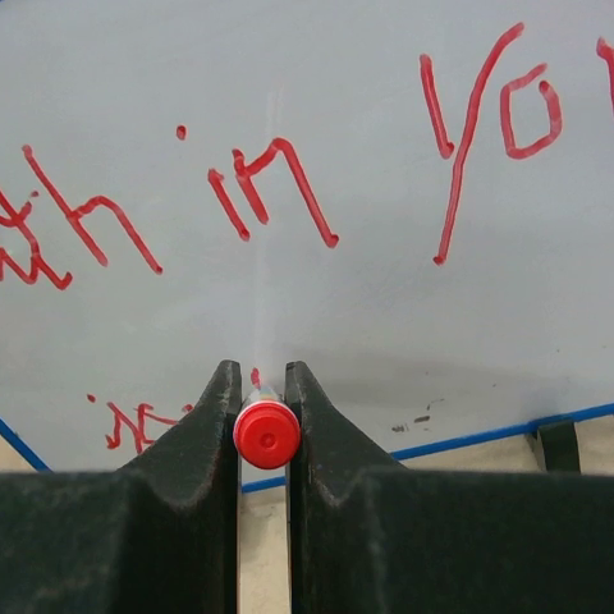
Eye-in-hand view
the small red plastic cap @ (x=266, y=425) width = 1.1 cm
